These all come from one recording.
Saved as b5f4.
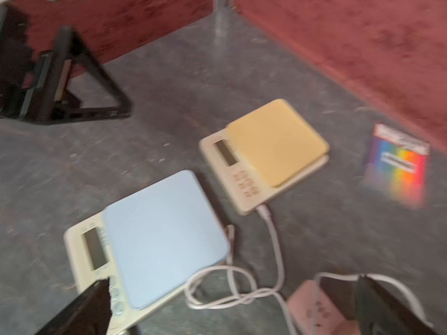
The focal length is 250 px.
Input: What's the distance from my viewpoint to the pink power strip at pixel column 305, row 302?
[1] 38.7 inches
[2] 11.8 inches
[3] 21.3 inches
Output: [2]
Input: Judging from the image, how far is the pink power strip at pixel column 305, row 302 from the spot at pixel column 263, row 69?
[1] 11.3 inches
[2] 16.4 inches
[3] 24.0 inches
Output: [2]
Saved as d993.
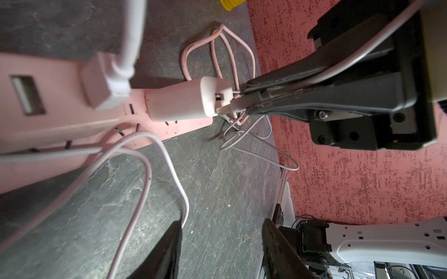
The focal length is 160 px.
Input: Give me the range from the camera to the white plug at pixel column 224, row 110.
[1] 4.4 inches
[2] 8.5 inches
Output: [1]
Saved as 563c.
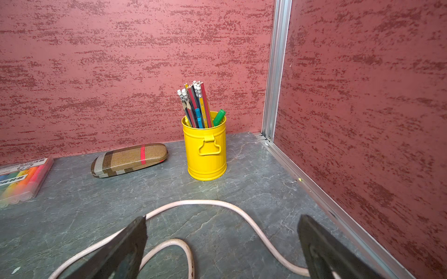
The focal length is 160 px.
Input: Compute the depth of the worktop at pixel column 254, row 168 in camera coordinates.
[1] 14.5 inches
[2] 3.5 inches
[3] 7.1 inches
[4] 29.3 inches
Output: [1]
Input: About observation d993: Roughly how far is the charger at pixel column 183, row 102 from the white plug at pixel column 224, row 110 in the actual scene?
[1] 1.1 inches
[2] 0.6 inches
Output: [1]
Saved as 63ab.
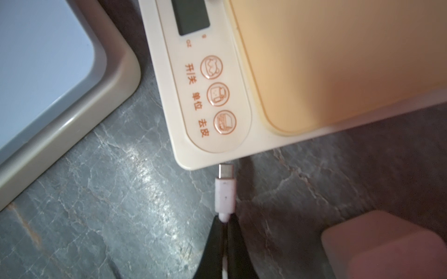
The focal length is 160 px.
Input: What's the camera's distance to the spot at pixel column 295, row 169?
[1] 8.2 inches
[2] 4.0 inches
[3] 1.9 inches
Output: [2]
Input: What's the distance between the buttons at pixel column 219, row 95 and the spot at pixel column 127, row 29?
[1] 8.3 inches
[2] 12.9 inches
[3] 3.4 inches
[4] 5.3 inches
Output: [3]
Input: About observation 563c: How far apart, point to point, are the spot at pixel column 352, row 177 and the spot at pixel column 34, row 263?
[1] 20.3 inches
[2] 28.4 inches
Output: [1]
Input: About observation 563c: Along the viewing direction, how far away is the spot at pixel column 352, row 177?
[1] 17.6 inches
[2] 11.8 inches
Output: [2]
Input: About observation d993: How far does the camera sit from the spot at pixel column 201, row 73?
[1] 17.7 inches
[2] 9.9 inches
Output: [2]
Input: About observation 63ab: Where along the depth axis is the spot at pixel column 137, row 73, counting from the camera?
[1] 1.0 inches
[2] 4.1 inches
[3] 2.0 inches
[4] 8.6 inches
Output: [2]
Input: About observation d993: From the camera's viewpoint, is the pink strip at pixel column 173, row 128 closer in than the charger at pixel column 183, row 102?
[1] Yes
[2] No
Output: [2]
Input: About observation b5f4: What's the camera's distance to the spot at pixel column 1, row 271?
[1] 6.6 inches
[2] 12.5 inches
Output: [2]
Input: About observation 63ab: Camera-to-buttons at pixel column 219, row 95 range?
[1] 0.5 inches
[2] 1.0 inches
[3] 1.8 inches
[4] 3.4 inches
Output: [4]
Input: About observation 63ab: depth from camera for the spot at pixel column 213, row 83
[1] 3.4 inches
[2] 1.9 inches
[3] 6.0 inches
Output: [1]
